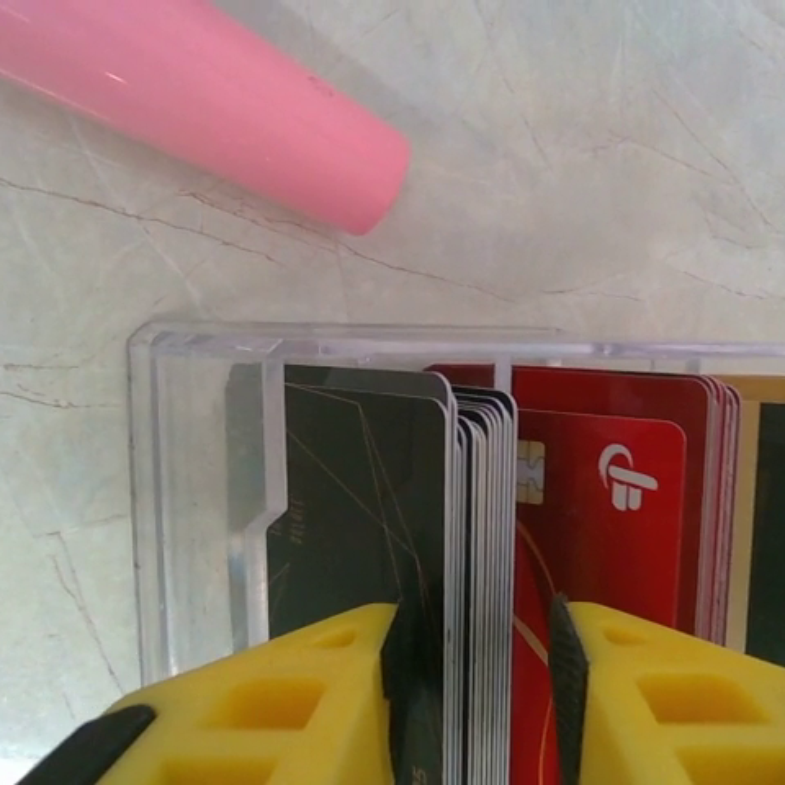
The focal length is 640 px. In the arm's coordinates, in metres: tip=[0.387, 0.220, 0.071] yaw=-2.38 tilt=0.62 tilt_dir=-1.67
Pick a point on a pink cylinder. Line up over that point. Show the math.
Pink cylinder: at (200, 98)
Going straight down, the gripper lands at: (480, 637)
Offset right in the picture ≈ -0.032 m
Offset up in the picture ≈ 0.081 m
Picture right, in the arm's axes = (cos(yaw), sin(yaw)) = (cos(-2.38), sin(-2.38)) = (-0.724, -0.690)
Picture up, in the arm's axes = (-sin(yaw), cos(yaw)) = (0.690, -0.724)
Move = offset right × picture right + offset up × picture up = -0.032 × (-0.724, -0.690) + 0.081 × (0.690, -0.724) = (0.079, -0.037) m
Target = tip + move = (0.387, 0.220) + (0.079, -0.037) = (0.466, 0.183) m
Distance to move = √(0.079² + (-0.037)²) = 0.087 m
Lined up already (within 0.02 m)? 0.087 ≥ 0.02, so no
